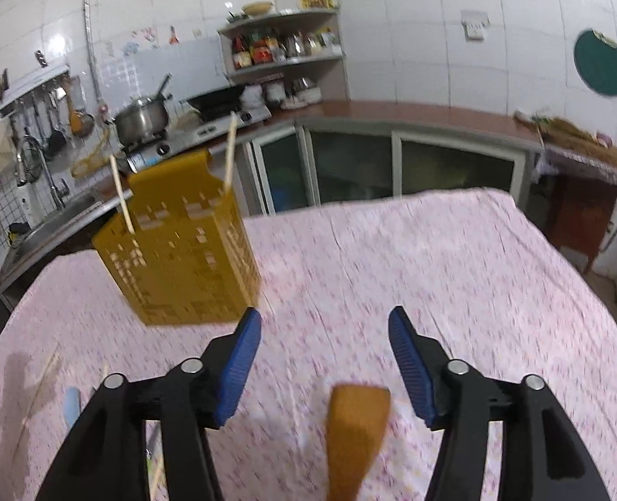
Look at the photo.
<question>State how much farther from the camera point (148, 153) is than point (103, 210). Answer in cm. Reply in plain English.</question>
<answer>13.0 centimetres.</answer>
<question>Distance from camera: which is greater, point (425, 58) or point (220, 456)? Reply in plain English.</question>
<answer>It's point (425, 58).</answer>
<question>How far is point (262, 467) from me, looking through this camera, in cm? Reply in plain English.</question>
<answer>Approximately 16.1 centimetres.</answer>
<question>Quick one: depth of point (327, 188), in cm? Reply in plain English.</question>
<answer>Roughly 145.1 centimetres from the viewpoint.</answer>
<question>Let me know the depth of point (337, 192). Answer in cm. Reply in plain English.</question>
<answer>Maybe 142.5 centimetres.</answer>
